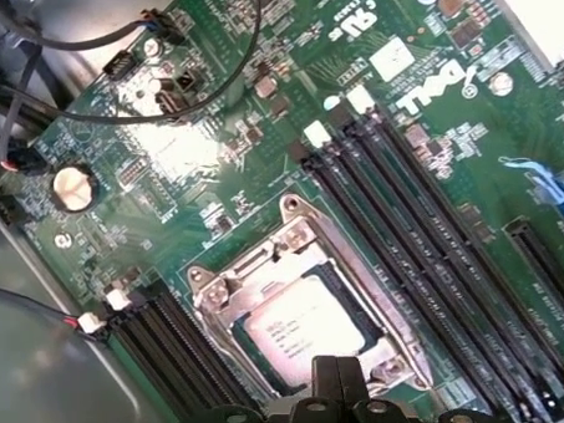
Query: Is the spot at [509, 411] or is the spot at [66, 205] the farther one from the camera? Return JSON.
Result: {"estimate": "spot at [66, 205]"}
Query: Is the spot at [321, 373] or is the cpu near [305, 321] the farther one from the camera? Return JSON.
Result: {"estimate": "cpu near [305, 321]"}
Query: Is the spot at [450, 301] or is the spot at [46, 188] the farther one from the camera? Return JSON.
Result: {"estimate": "spot at [46, 188]"}
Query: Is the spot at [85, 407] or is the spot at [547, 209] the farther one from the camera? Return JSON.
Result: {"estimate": "spot at [85, 407]"}
